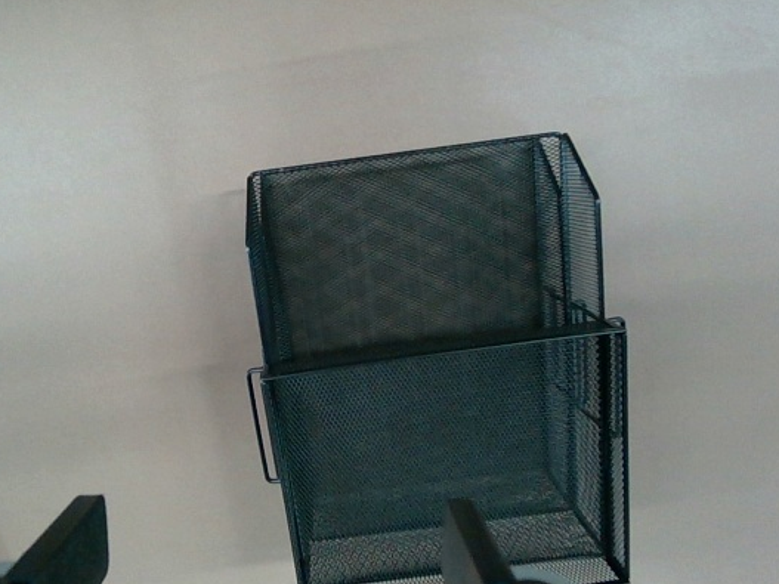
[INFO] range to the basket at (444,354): 15.1 in
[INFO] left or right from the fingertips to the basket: right
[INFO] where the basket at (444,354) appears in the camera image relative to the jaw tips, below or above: above
